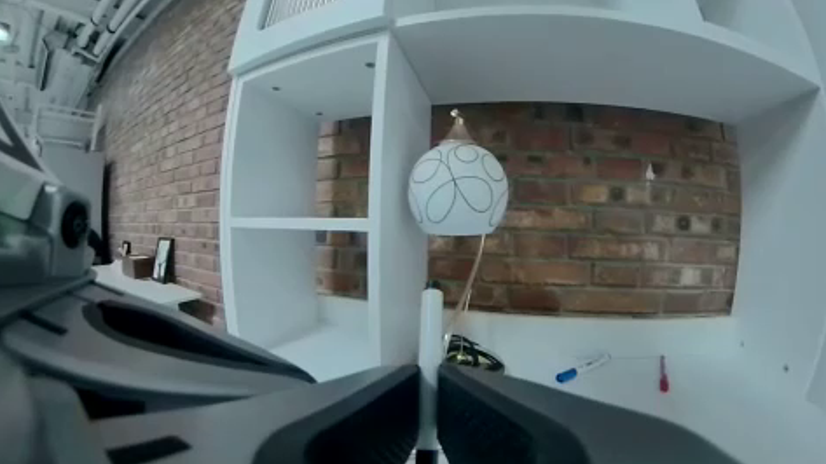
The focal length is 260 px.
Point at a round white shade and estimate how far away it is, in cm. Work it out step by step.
Pixel: (458, 184)
Endpoints: (409, 187), (507, 187)
Span in pixels = 507 - 409 = 98 px
Actual span ≈ 11.8 cm
Distance from the camera = focal length · actual span / span in pixels = 260 · 11.8 / 98 = 31.3 cm
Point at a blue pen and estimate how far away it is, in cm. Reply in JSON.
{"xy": [598, 360], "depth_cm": 42.6}
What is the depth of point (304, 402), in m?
0.067
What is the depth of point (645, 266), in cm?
49.2
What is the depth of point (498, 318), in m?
0.499
